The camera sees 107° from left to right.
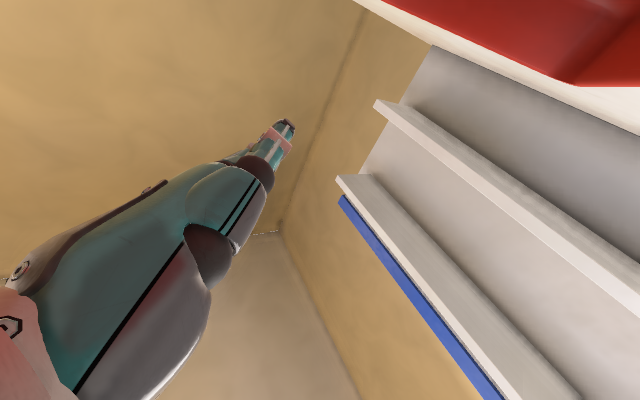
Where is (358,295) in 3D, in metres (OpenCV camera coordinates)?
(0.363, 0.901, 2.242)

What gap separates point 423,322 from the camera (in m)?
1.717

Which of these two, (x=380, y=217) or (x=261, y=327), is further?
(x=261, y=327)

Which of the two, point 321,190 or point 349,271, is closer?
point 349,271

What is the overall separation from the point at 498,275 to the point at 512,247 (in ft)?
0.262

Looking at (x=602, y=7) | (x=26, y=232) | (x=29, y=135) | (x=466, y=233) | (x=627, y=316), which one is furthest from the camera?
(x=26, y=232)

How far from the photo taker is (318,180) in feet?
8.530

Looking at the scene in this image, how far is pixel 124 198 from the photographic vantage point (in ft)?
6.645

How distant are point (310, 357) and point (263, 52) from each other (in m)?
2.796

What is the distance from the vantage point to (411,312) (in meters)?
1.791

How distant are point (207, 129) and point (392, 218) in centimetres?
180.4

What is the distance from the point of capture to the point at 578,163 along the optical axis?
1.514 ft

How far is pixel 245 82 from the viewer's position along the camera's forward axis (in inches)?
72.61

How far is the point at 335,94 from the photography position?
7.433 ft

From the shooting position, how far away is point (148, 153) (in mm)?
1864

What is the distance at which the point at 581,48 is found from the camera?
74mm

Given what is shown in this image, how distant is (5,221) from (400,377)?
10.490 ft

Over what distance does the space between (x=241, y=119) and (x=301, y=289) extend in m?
2.065

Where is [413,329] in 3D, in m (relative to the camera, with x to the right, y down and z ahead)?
(0.704, 0.975, 1.789)

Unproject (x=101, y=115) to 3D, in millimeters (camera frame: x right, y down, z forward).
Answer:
(-1430, -553, 1555)

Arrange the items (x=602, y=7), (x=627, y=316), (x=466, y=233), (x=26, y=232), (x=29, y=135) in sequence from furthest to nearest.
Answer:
(x=26, y=232), (x=29, y=135), (x=466, y=233), (x=627, y=316), (x=602, y=7)

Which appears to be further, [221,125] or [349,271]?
[349,271]

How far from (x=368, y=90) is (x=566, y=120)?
1651mm
